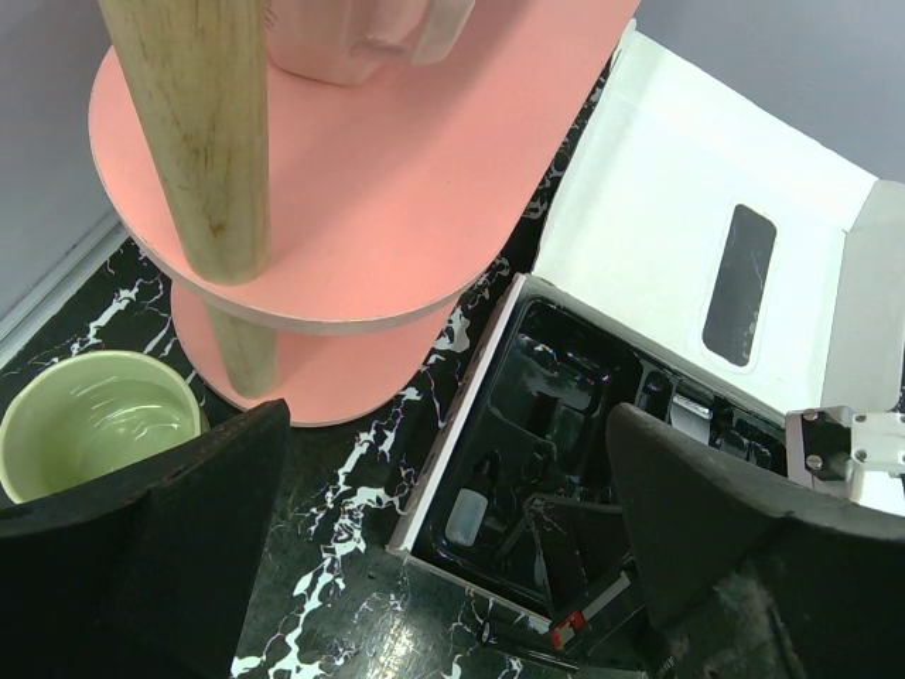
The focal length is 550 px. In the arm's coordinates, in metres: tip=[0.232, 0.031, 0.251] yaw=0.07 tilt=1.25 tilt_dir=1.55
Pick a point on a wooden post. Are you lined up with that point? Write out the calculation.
Wooden post: at (193, 57)
Spot straight below the gripper: (351, 500)
Gap right in the picture ≈ -0.067 m
Gap up in the picture ≈ 0.057 m
Picture right, in the arm's axes = (cos(yaw), sin(yaw)) = (cos(0.07), sin(0.07)) = (0.998, 0.070)
Picture up, in the arm's axes = (-sin(yaw), cos(yaw)) = (-0.070, 0.998)
Move = gap right × picture right + gap up × picture up = -0.067 × (0.998, 0.070) + 0.057 × (-0.070, 0.998) = (-0.071, 0.052) m
New position = tip + move = (0.232, 0.031) + (-0.071, 0.052) = (0.161, 0.083) m
Distance to move = √((-0.071)² + 0.052²) = 0.088 m
Lined up (within 0.02 m)? 0.088 ≥ 0.02, so no
